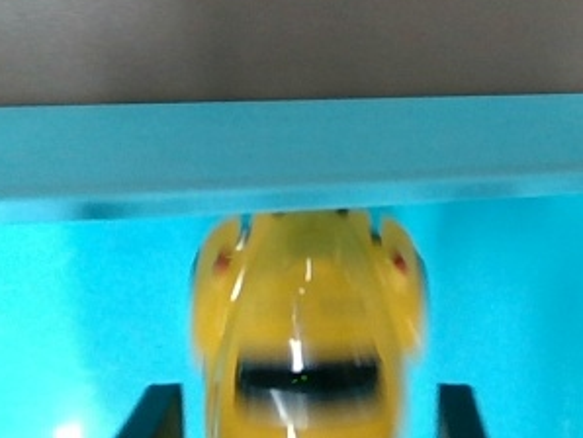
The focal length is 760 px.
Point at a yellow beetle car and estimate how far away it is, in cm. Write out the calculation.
Pixel: (308, 298)
Edge pixels: (206, 388), (403, 388)
Size in pixels = 403 - 206 = 197 px
Real size: about 4.0 cm
Depth = focal length * real size / size in pixels = 760 * 4.0 / 197 = 15.4 cm
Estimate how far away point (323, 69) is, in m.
0.222
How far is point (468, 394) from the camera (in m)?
0.153
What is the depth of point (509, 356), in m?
0.256
